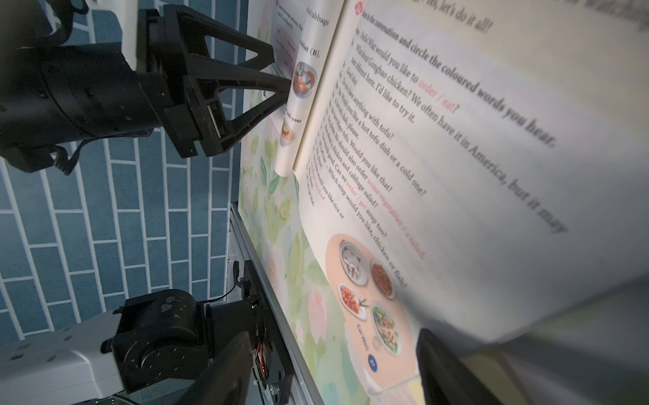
The camera sees pixel (184, 340) at a depth of 23.2 cm.
The camera sees pixel (248, 261) at a depth of 37.7 cm.
The camera sees pixel (298, 224) at a depth of 22.5 cm.
